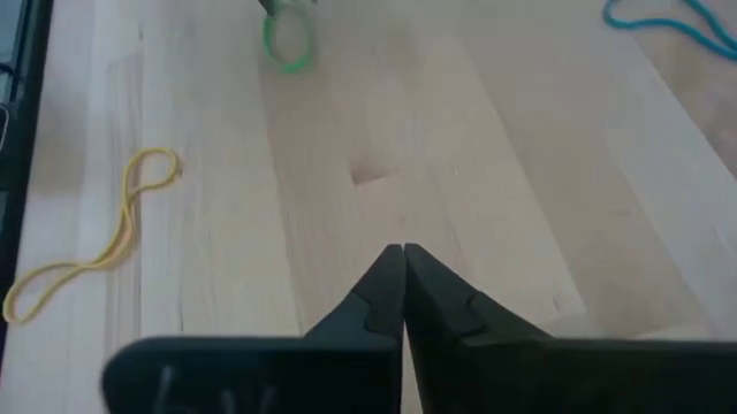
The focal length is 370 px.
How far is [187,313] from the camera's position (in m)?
0.21

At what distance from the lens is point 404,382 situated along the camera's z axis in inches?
7.06

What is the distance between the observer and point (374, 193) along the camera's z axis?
0.716ft

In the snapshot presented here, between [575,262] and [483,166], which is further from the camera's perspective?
[483,166]

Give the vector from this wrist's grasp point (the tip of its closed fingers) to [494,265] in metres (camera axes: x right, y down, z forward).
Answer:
(0.056, 0.011, 0.083)

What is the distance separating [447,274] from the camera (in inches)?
3.33

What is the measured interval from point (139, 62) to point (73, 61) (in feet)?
0.22

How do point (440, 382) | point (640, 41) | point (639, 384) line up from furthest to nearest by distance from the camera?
point (640, 41) → point (440, 382) → point (639, 384)

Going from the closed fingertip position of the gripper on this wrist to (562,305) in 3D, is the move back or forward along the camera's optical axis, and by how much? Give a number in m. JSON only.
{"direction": "forward", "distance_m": 0.070}

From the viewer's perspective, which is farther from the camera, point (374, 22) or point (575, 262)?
point (374, 22)

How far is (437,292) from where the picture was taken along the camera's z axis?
75 millimetres

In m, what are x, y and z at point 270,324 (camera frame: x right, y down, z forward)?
(-0.051, 0.063, 0.201)

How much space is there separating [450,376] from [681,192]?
0.636ft

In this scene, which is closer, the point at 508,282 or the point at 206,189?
the point at 508,282

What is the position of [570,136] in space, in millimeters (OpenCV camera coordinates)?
(116, -40, 210)

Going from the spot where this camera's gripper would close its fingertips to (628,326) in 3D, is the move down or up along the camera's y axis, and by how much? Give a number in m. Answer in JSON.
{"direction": "down", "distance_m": 0.036}

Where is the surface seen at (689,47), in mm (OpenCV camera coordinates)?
(189, -94, 216)

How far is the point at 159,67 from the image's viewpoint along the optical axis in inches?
11.39

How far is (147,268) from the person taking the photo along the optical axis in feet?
0.74

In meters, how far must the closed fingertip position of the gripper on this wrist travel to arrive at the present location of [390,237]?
0.10

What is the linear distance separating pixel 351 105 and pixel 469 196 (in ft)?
0.32

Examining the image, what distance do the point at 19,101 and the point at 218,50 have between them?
0.17 meters

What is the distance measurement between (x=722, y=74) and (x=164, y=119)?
1.149ft

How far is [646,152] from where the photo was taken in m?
0.20

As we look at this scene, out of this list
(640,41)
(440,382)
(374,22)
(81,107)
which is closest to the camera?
(440,382)

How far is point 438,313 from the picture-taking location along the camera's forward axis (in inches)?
2.81

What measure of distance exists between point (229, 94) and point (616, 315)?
268 millimetres
